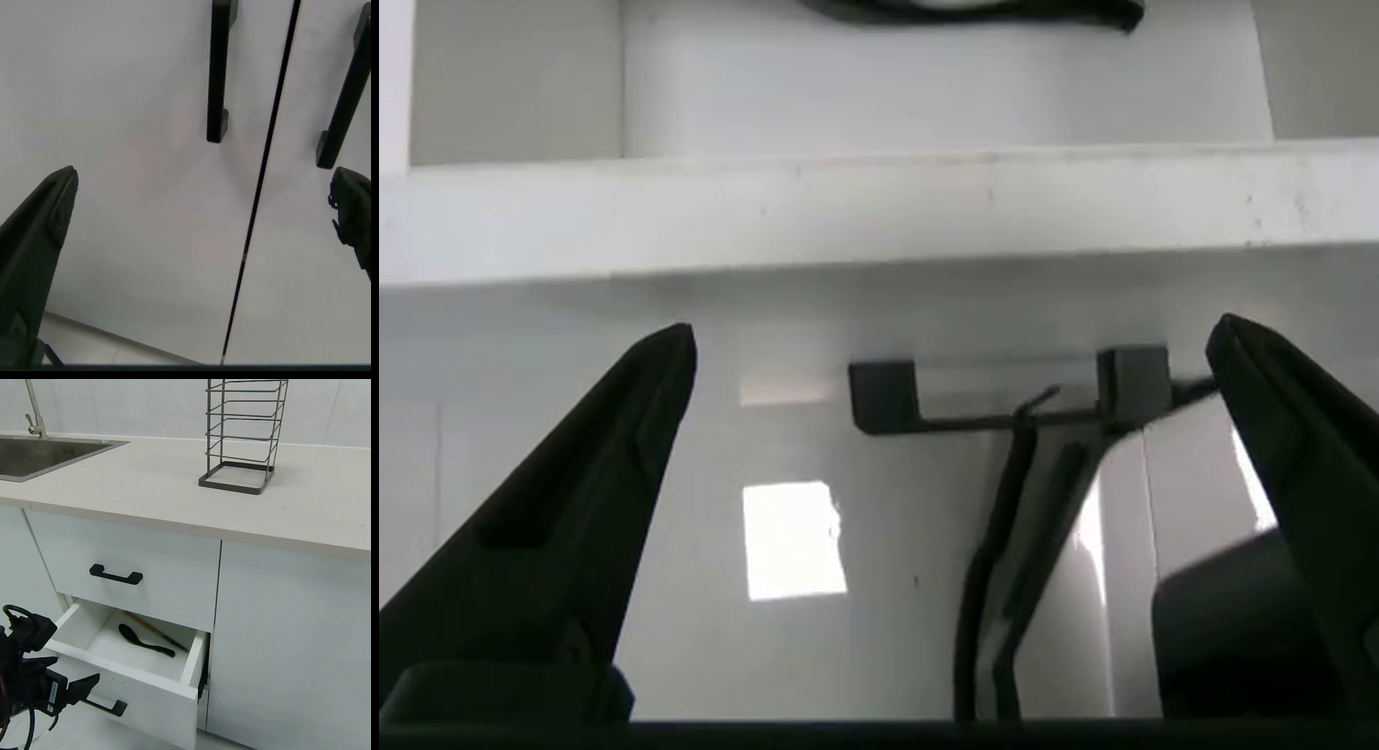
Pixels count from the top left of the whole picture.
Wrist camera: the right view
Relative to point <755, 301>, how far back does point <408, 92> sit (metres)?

Around 0.024 metres

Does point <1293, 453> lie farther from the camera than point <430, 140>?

No

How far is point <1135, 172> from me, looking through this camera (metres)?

Around 0.120 metres

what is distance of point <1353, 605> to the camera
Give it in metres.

Around 0.088 metres

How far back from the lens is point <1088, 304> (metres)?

Around 0.154 metres

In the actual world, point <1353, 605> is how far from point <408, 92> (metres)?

Around 0.210 metres

